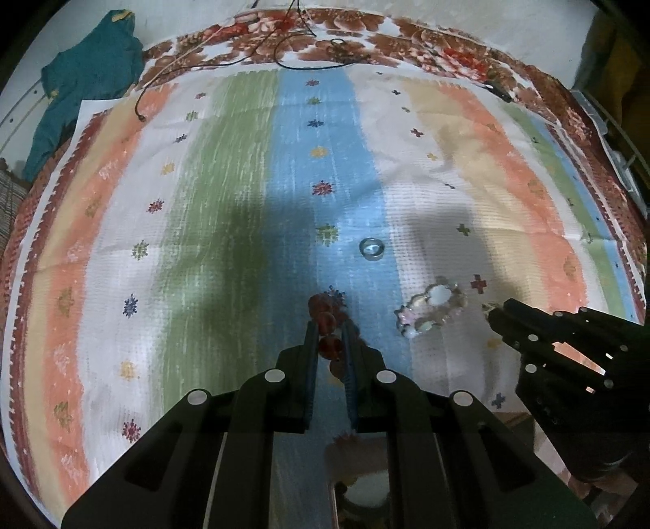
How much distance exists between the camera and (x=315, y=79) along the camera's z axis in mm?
340

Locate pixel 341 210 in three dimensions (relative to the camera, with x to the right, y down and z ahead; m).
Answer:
(0.012, -0.054, 0.230)

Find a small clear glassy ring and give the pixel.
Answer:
(371, 246)

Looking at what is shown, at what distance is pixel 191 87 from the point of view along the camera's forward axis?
0.33 m

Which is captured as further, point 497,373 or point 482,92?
point 482,92

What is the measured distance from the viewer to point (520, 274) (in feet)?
0.71

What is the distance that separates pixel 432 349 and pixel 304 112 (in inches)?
12.72

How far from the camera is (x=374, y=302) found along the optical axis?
0.653ft

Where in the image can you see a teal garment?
(87, 76)

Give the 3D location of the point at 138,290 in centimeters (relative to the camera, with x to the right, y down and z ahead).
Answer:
(-17.8, 2.0, 18.2)

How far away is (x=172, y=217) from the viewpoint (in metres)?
0.22

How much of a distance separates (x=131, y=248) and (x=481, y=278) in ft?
1.16

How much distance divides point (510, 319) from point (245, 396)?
0.545 feet

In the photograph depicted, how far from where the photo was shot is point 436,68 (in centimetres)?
42.2

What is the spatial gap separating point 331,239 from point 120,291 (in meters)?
0.21

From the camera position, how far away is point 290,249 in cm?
21.3

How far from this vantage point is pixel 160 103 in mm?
308

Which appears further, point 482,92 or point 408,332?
point 482,92

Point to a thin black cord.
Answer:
[278, 57]

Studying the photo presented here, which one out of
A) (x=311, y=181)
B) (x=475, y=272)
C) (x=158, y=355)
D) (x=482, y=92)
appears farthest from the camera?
(x=482, y=92)
